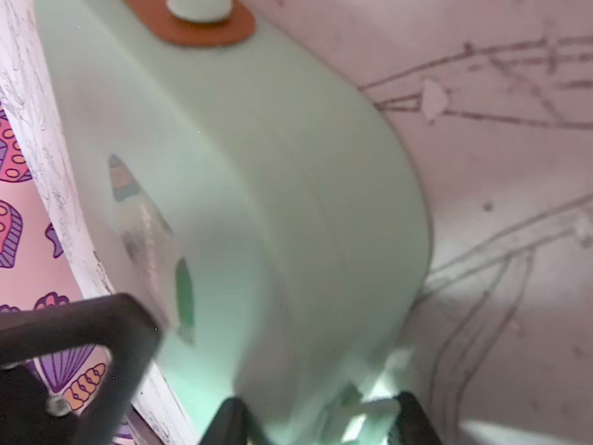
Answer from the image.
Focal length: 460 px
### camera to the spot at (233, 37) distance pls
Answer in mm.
78 millimeters

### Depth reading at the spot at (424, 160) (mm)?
71 millimeters

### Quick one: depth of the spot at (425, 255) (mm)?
77 millimeters

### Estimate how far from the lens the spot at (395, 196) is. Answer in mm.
71 millimeters

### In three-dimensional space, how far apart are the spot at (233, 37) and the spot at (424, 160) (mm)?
39 millimeters

